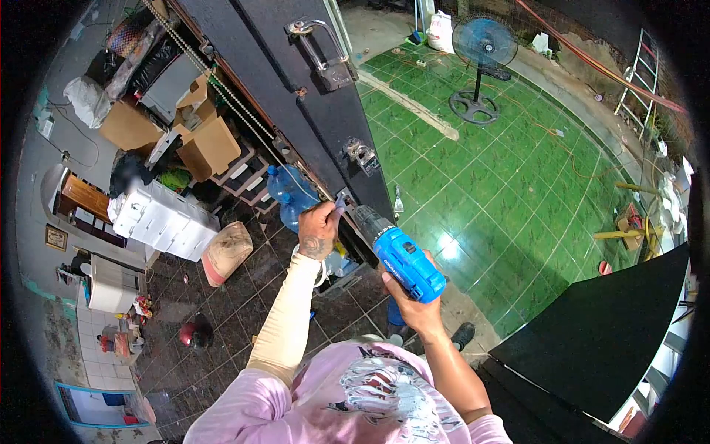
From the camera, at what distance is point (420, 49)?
214.3cm

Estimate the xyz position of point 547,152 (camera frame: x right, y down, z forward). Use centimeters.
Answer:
(163.8, -61.8, 136.3)

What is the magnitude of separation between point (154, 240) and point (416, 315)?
6.825 feet

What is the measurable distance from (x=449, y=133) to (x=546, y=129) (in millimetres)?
1060

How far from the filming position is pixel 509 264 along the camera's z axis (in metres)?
1.242

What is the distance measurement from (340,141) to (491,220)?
1381 mm

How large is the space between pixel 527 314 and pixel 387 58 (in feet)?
9.496

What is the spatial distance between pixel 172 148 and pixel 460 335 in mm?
2366

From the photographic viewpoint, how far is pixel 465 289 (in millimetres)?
1261

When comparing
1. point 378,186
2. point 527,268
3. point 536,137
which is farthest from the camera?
point 536,137

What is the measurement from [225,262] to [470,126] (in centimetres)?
227.2

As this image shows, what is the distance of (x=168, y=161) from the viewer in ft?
4.228

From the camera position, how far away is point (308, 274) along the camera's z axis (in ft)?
1.274

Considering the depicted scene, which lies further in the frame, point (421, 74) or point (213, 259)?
point (421, 74)

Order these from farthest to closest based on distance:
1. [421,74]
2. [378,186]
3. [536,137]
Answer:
[421,74] → [536,137] → [378,186]

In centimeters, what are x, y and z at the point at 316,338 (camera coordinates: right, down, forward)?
(-26.6, 76.6, 138.1)

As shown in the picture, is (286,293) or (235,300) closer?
(286,293)

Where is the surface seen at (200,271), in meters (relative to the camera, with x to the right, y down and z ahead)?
(-1.531, 0.458, 1.826)

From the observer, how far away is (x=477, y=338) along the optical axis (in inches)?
44.10

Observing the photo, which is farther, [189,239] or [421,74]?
[421,74]

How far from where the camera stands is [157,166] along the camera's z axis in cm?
121.7

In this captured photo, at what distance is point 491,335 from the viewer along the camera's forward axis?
3.668ft

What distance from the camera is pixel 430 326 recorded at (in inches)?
12.29
